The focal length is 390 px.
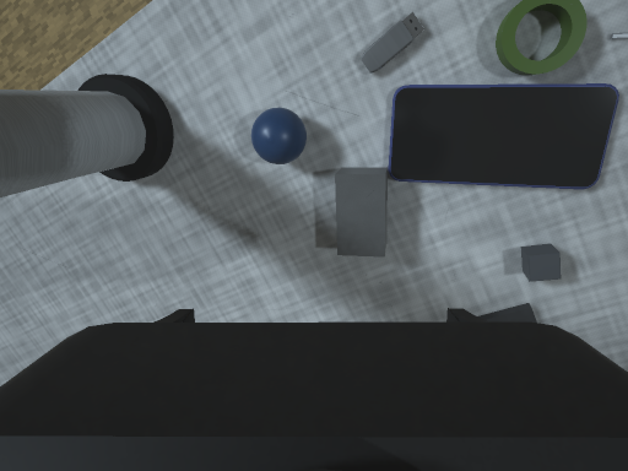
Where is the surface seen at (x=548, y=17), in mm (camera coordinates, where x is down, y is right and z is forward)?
(-144, 155, 256)

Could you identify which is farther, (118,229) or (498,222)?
(118,229)

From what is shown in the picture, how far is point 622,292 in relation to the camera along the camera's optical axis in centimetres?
30.2

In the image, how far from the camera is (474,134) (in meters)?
0.282

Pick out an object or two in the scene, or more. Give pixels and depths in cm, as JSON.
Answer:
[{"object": "ball", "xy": [279, 135], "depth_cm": 28.0}, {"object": "phone", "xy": [502, 134], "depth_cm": 27.8}, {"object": "plug", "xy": [391, 43], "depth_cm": 27.3}, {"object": "block", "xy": [362, 211], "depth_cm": 29.7}, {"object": "cube", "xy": [541, 263], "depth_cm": 28.8}]

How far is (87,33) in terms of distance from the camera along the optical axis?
1.280m

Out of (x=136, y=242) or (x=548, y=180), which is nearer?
(x=548, y=180)

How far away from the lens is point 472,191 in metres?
0.303

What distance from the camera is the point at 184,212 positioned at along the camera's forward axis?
36.7 cm

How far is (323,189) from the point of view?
0.329 metres

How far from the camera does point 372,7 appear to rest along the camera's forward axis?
0.277m

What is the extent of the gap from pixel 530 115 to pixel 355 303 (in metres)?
0.204

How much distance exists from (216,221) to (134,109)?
0.377 feet

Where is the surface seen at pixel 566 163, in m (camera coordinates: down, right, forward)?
(-0.051, 0.178, 0.275)

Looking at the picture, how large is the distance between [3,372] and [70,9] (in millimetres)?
1250

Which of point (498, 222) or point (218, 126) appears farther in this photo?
point (218, 126)

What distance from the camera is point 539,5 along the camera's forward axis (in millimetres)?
240

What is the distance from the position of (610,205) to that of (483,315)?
0.410 ft
